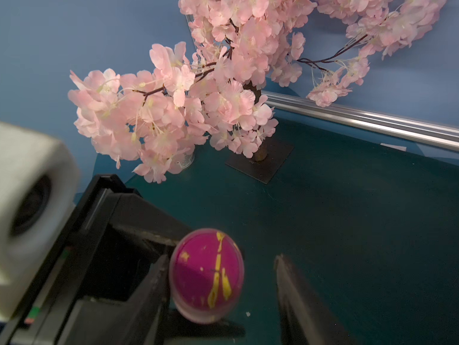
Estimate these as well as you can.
Please estimate how far the dark base plate at (262, 170) lies from the magenta paint jar at (206, 261). A rough figure will do. Answer: 462 millimetres.
Before the grasp: does the magenta paint jar fit within a 10 millimetres grip aperture? (yes/no) Answer: No.
camera to the dark base plate distance pls
A rough figure will do. Answer: 532 millimetres.
How far does the magenta paint jar lie from the point of view of this shot? A rough figure will do. Answer: 86 millimetres.
